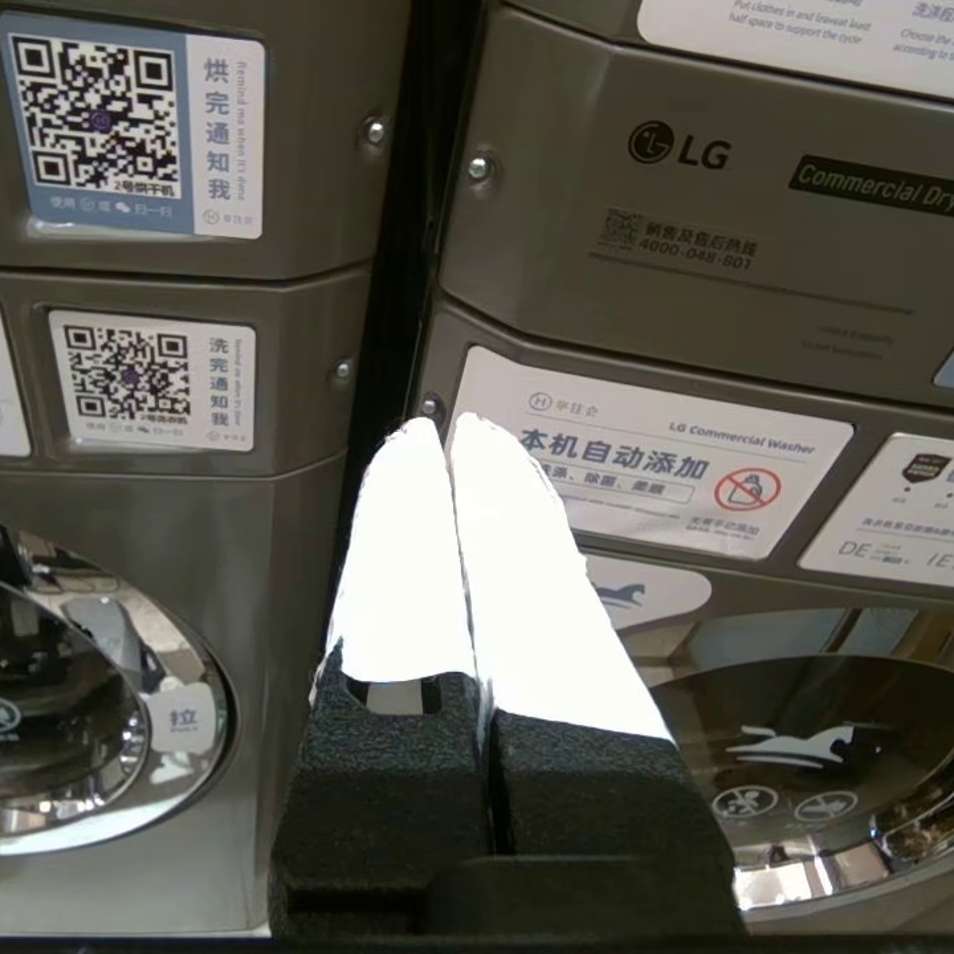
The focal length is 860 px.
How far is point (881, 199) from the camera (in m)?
0.340
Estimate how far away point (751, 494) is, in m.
0.462
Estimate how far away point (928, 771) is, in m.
0.761
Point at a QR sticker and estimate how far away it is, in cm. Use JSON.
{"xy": [157, 375], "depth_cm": 45.0}
